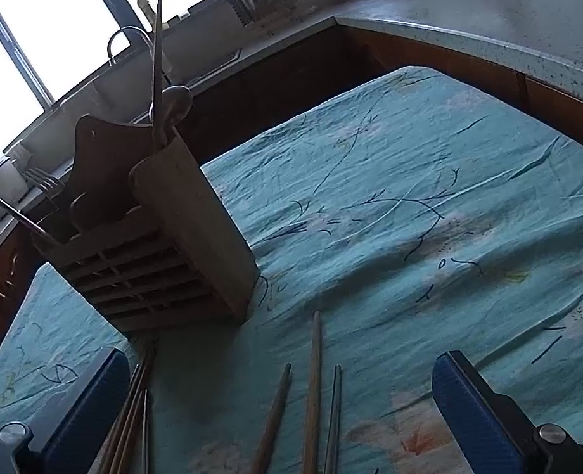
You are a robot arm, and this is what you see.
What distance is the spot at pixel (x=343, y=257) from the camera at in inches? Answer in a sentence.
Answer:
From the viewpoint of this photo, the spot at pixel (x=343, y=257) is 11.2 inches away.
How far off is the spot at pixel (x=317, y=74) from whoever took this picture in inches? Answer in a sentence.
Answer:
From the lens, the spot at pixel (x=317, y=74) is about 46.5 inches away.
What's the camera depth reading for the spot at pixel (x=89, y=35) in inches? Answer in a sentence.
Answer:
The spot at pixel (x=89, y=35) lies at roughly 63.9 inches from the camera.
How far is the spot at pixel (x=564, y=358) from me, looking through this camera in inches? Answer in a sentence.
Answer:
The spot at pixel (x=564, y=358) appears at a camera distance of 5.8 inches.
